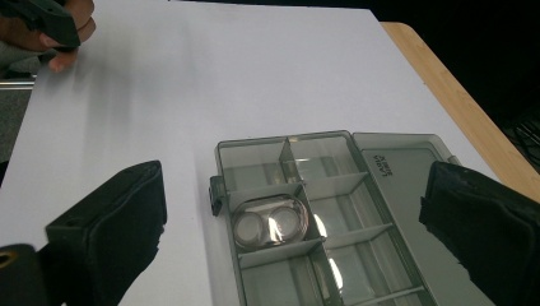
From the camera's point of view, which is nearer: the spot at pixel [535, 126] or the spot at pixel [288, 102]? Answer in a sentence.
The spot at pixel [288, 102] is nearer.
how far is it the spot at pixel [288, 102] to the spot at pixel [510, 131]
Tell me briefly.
approx 56.1 in
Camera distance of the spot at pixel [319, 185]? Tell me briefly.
Approximately 9.5 in.
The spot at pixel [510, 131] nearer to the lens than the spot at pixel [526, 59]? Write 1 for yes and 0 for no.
0
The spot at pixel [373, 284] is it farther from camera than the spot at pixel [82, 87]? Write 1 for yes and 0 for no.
0
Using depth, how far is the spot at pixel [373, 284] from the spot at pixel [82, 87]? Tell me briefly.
Best guess: 13.8 in.
